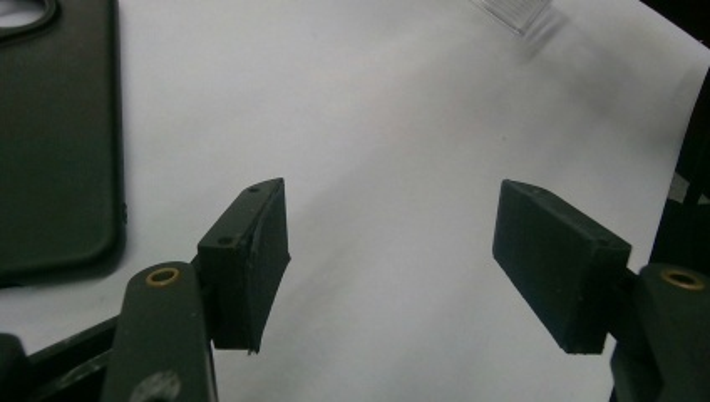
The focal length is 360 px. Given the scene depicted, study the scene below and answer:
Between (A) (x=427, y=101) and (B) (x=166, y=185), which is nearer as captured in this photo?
(B) (x=166, y=185)

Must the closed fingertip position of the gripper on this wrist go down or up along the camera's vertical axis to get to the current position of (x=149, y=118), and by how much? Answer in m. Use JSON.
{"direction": "up", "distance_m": 0.042}

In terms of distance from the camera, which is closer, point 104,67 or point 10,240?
point 10,240

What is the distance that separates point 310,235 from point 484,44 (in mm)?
223

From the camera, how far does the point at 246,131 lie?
18.5cm

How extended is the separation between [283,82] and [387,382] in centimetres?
16.3

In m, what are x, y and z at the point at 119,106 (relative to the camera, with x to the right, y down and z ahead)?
(-0.109, -0.044, 0.167)

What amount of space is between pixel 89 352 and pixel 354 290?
0.110m

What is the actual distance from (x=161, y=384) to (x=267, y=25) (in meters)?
0.227

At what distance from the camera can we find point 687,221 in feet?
0.849

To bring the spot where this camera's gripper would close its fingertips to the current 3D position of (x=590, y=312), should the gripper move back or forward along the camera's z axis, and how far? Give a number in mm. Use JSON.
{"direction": "back", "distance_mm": 39}

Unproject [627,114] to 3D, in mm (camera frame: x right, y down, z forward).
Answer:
(226, -72, 300)

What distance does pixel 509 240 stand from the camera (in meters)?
0.097

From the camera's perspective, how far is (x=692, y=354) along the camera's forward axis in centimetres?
5.0

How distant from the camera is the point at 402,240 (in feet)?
0.591

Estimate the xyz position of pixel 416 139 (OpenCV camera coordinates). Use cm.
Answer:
(3.6, -3.6, 21.6)

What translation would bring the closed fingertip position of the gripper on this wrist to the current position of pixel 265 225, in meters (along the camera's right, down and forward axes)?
(-0.031, 0.004, -0.028)

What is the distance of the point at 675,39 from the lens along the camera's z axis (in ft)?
1.315

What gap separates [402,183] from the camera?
197 millimetres

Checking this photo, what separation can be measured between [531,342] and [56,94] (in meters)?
0.242

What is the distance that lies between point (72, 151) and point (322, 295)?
11.7 cm

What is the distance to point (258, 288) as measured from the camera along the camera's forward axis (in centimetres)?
7.9

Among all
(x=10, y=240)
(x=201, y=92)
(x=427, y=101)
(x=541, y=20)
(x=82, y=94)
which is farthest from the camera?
(x=541, y=20)

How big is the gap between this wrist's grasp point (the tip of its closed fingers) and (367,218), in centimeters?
6.9

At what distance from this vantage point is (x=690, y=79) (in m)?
0.365

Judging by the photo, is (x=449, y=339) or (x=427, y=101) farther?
(x=427, y=101)

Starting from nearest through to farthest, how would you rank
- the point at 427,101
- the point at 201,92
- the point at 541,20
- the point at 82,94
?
the point at 82,94 → the point at 201,92 → the point at 427,101 → the point at 541,20
